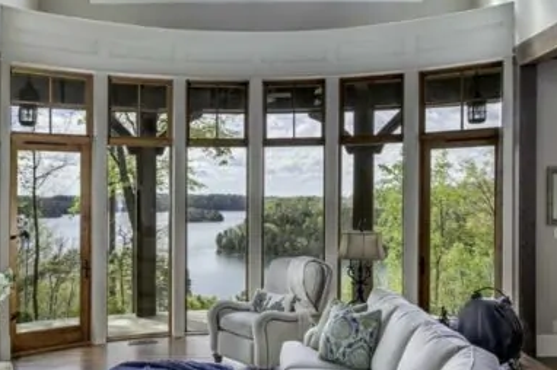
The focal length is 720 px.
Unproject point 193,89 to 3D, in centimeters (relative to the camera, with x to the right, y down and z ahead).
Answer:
(-95, -106, 790)

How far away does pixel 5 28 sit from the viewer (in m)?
6.71

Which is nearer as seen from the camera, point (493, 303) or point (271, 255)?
point (493, 303)

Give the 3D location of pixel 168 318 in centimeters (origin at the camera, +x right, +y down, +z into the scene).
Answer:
(-119, 142, 787)

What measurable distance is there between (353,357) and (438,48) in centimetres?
377

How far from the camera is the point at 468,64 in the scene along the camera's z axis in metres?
7.18

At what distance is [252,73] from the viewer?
786cm

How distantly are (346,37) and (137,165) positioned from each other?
8.68 ft

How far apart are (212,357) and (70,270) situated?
1.80 metres

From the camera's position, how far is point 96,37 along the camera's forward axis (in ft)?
24.0

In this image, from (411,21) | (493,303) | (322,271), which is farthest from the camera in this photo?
(411,21)

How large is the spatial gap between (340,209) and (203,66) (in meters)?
2.16

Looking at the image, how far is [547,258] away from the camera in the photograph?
6.93 m

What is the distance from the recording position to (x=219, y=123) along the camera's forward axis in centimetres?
800

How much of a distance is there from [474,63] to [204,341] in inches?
154

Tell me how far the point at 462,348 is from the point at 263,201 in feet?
15.4

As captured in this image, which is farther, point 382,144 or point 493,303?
point 382,144

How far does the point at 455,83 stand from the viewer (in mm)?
7389

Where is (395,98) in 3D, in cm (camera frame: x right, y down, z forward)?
(125, -94, 770)

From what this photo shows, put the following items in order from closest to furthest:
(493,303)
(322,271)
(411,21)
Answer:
(493,303) → (322,271) → (411,21)

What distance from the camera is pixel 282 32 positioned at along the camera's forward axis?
25.7ft

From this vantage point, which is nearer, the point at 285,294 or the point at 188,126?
the point at 285,294

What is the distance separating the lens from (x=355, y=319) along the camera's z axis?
4.87 meters
